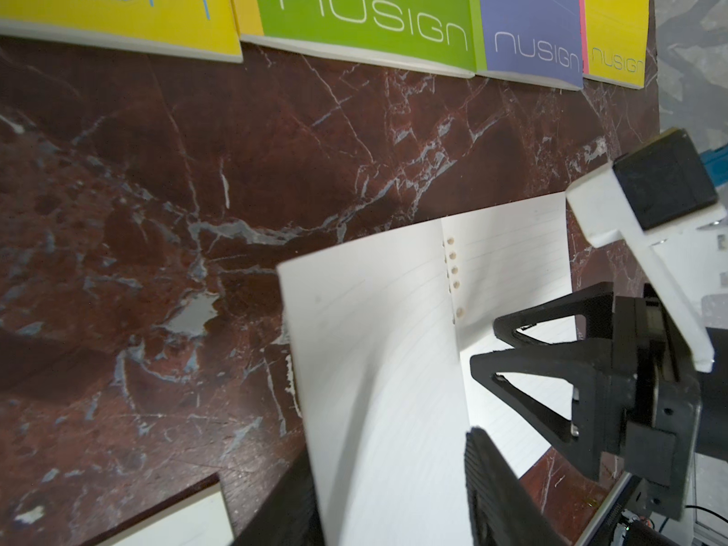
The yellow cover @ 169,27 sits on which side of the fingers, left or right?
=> Left
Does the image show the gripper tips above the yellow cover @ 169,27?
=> No
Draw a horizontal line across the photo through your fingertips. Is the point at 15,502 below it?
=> Yes
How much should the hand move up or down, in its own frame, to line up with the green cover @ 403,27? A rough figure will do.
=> 12 centimeters up
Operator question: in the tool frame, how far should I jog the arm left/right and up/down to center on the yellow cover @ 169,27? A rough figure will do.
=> 9 centimeters to the left / 11 centimeters up
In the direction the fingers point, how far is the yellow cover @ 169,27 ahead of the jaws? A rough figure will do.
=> Approximately 8 centimeters
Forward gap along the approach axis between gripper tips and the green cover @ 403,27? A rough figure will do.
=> Approximately 14 centimeters
